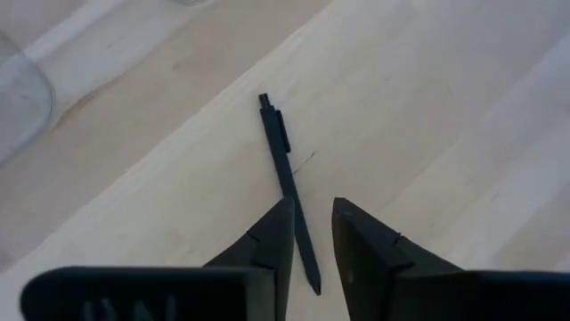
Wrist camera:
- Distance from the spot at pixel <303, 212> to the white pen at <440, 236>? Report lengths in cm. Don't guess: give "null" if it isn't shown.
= null
- quick q: the spot at pixel <292, 72> under 9 cm from the cam?
= no
- How far does the camera sit from the spot at pixel <316, 84>? Report lengths in cm.
= 20.6
- Do you have the pen in sight?
= yes
